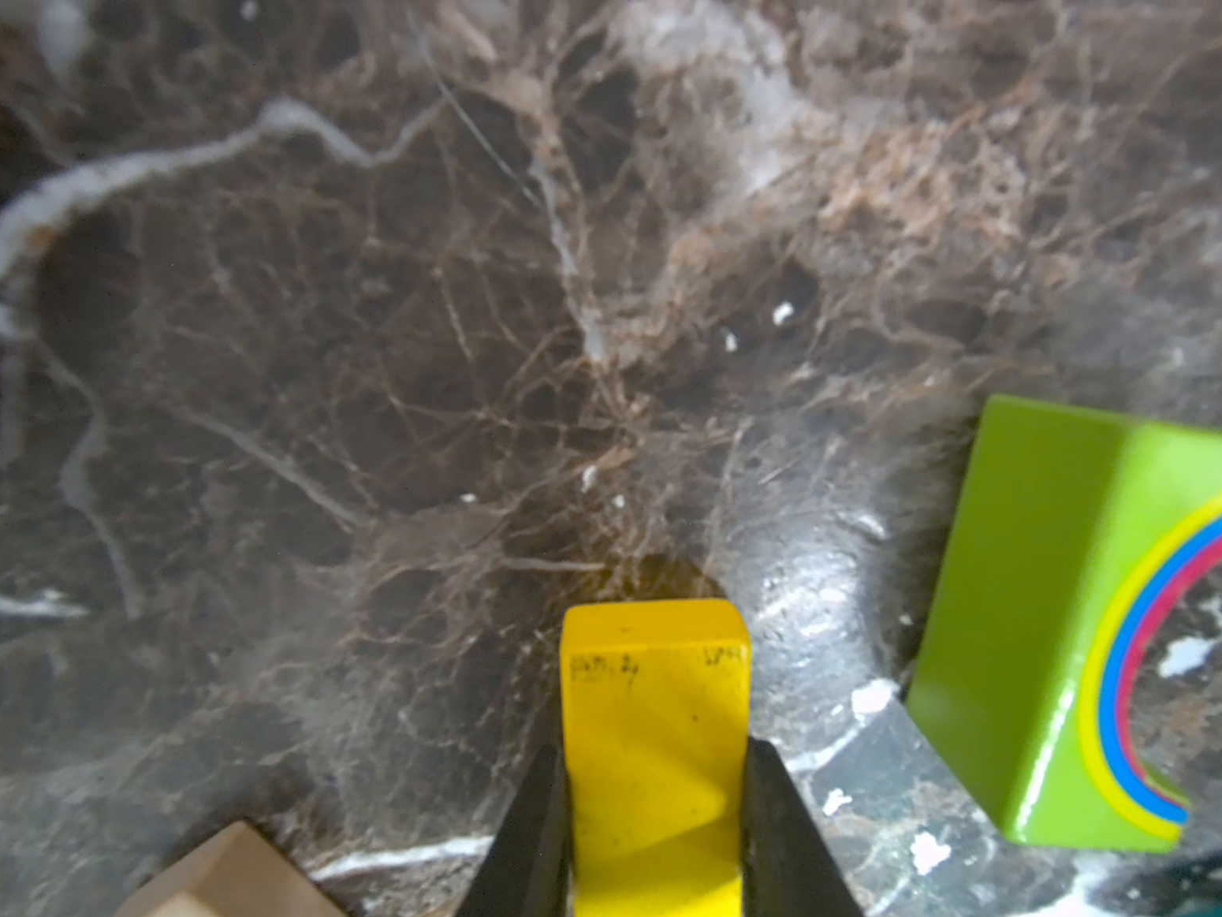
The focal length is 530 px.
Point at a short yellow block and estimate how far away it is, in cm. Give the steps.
Location: (656, 661)
Endpoints: (568, 773), (743, 773)
Size in pixels = 743 - 568 = 175 px
True size: about 2.8 cm
Distance from the camera = focal length * true size / size in pixels = 530 * 2.8 / 175 = 8.5 cm
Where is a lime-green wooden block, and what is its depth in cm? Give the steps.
Location: (1103, 504)
Endpoints: (1049, 844), (1162, 422)
Size in pixels = sqrt((1162 - 1049)^2 + (844 - 422)^2) = 437 px
True size: about 5.7 cm
Distance from the camera = focal length * true size / size in pixels = 530 * 5.7 / 437 = 6.9 cm
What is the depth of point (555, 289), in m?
0.082
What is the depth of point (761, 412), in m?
0.088
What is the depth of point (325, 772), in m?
0.098
